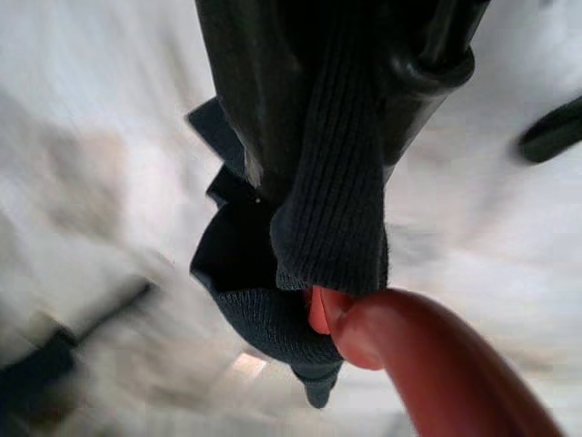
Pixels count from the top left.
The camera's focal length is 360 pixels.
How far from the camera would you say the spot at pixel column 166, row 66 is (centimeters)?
77.3 cm

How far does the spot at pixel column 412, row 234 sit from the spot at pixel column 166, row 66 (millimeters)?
633 mm

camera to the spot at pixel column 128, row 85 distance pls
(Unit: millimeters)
820 mm

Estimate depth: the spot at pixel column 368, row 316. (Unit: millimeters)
64 mm

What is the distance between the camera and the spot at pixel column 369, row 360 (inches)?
2.6 in

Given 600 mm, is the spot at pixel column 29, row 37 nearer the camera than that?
No

